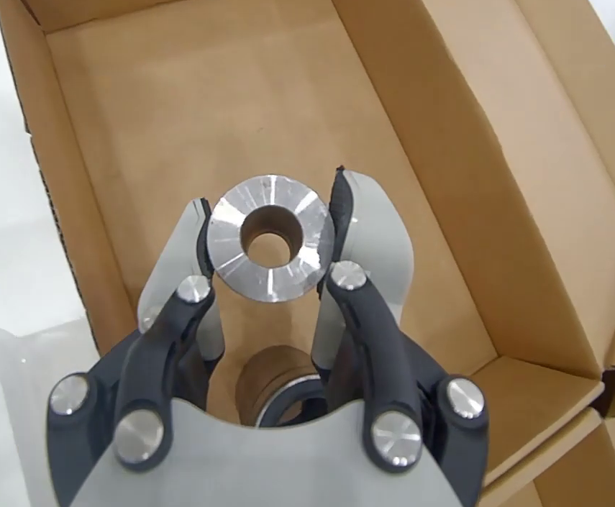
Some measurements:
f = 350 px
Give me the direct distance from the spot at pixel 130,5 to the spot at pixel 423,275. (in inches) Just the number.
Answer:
10.3
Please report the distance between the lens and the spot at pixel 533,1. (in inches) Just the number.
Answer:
11.7
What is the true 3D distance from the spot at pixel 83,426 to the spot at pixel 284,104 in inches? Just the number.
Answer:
8.1
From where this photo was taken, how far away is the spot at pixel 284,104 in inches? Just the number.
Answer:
8.7
